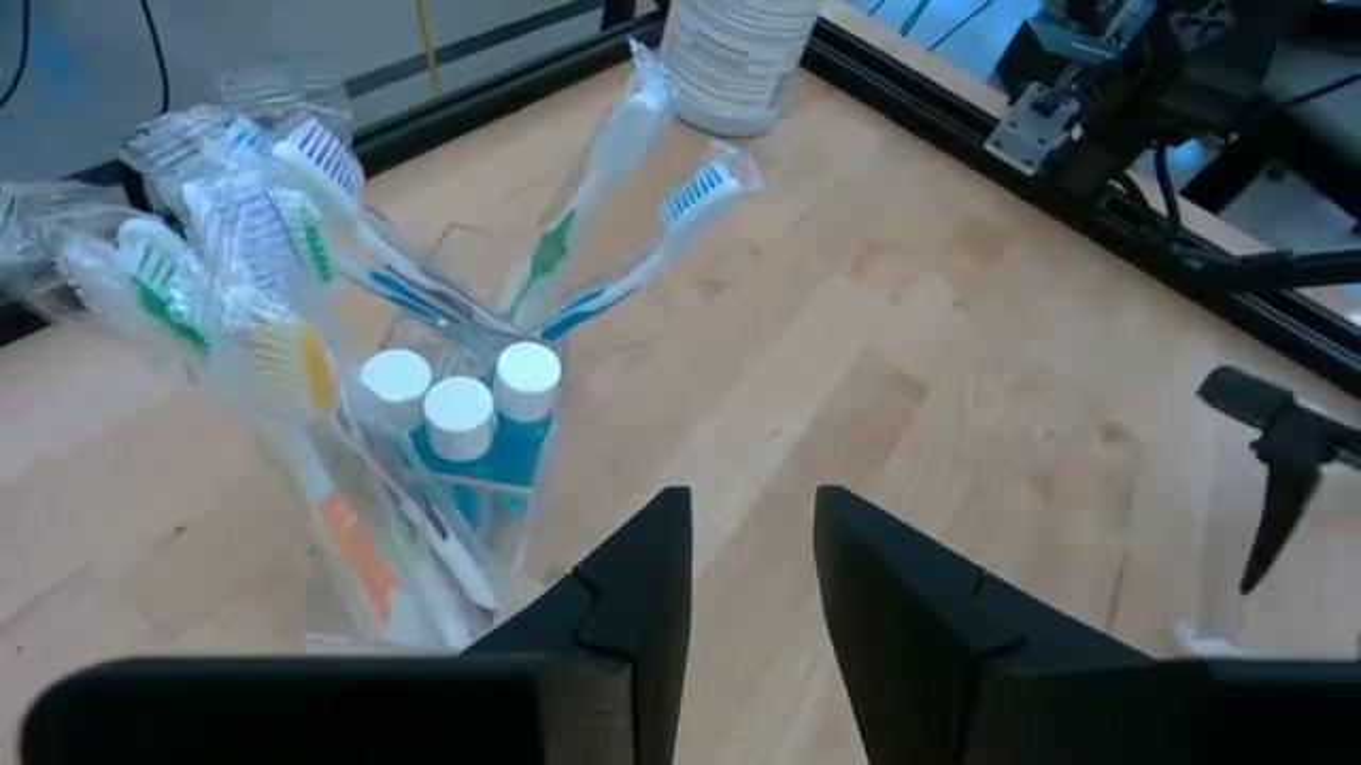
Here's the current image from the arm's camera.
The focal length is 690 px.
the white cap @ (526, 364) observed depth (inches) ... 10
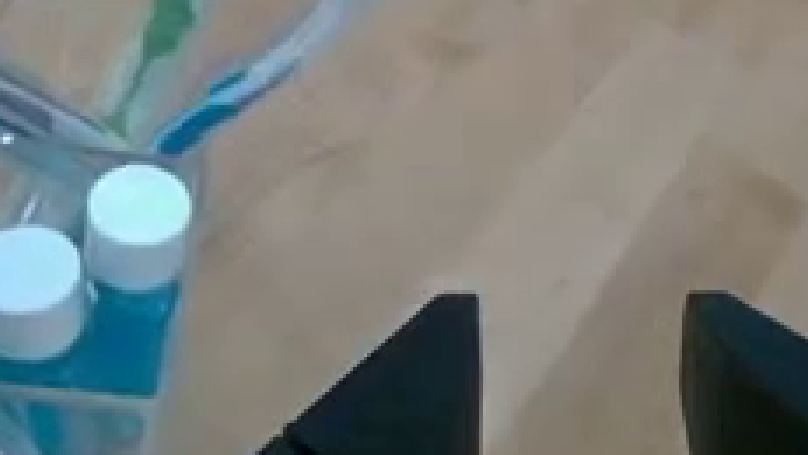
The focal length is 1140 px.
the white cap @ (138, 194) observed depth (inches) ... 10
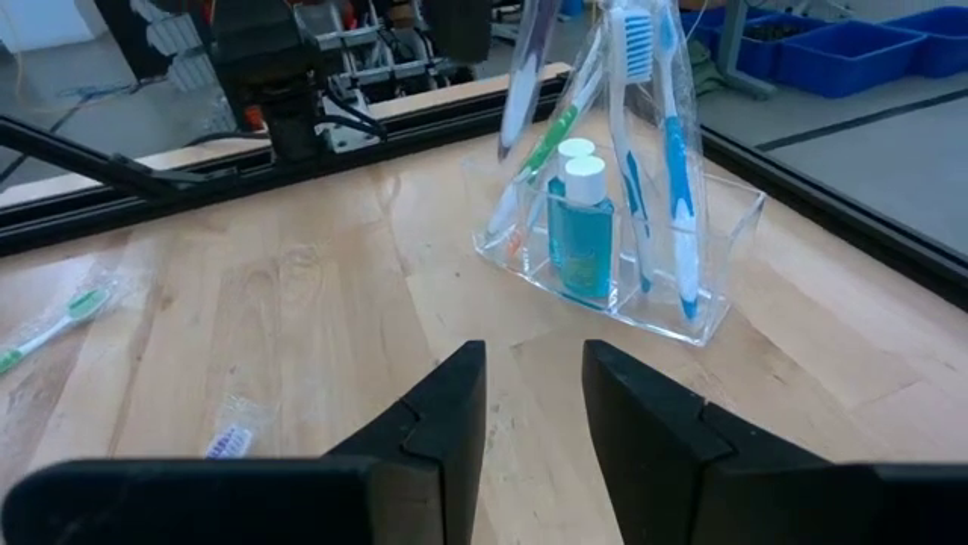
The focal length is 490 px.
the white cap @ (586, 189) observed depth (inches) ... 11
